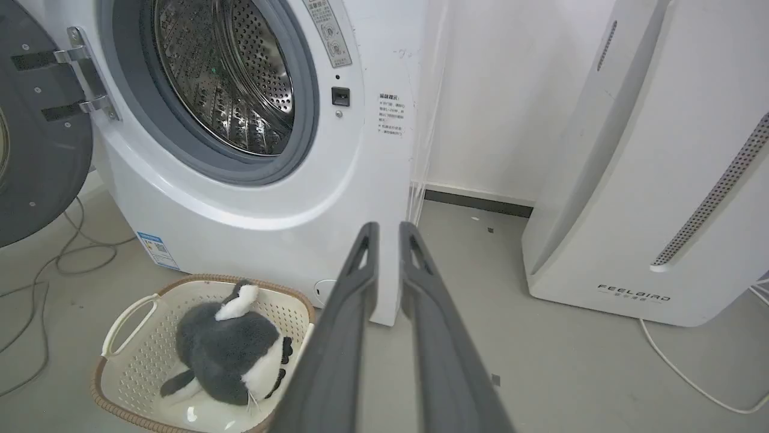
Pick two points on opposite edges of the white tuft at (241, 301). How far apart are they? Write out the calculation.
Real span ≈ 7.8 cm
Edges: (224, 319), (257, 286)
Span in pixels = √((257 - 224)² + (319 - 286)²) = 47 px
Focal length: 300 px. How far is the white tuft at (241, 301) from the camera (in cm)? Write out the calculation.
Depth = focal length · real span / span in pixels = 300 · 7.8 / 47 = 49.8 cm
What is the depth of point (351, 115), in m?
0.372
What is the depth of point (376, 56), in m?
0.307
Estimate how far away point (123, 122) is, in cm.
48.5
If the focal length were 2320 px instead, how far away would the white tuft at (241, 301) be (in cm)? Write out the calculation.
Depth = focal length · real span / span in pixels = 2320 · 7.8 / 47 = 385.0 cm
